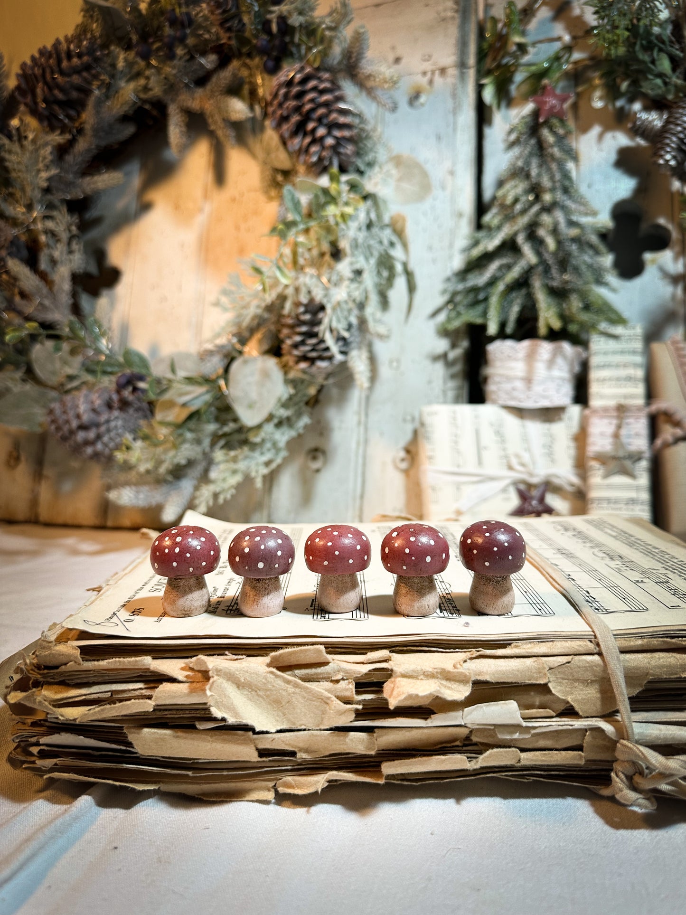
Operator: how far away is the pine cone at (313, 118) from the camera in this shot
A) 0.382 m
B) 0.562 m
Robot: B
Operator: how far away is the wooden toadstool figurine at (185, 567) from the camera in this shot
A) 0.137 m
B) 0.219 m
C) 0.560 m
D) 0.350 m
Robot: D
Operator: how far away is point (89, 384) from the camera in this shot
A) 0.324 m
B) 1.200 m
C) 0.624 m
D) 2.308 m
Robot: C
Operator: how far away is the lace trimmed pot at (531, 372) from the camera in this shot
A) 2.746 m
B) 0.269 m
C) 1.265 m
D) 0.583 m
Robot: D
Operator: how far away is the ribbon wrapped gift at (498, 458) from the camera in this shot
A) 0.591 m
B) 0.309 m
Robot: A
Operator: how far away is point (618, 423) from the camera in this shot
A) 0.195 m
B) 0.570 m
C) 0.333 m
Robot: B
